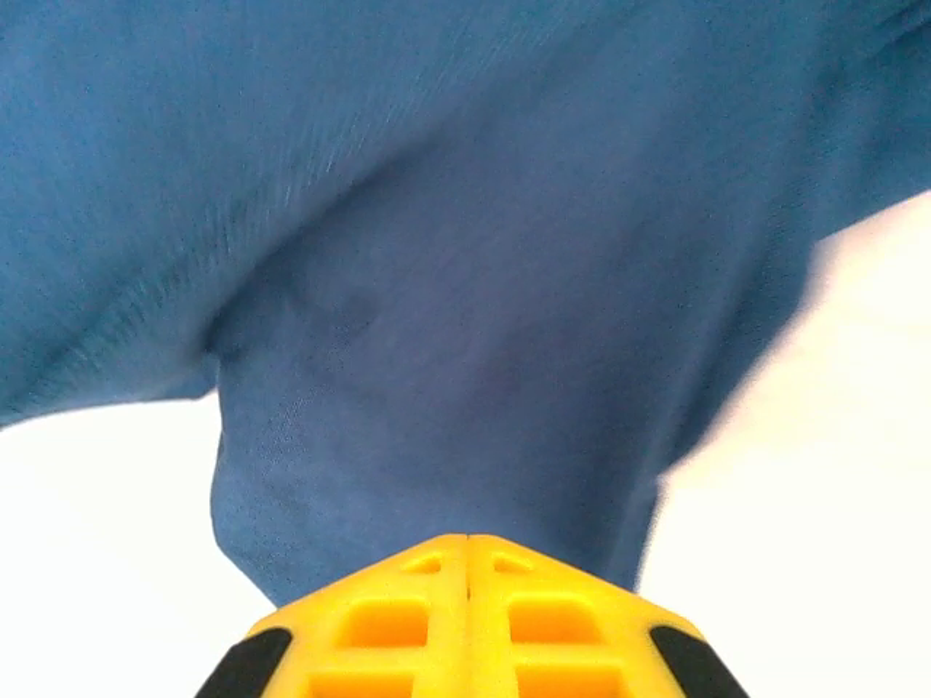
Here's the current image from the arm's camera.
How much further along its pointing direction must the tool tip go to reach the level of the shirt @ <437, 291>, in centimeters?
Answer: Roughly 6.8 centimeters ahead of the tips.
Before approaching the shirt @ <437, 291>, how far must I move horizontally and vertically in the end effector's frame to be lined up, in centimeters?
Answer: You'd move 0.7 centimeters to the left and 2.2 centimeters up.
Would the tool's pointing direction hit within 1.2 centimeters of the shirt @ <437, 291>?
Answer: nope
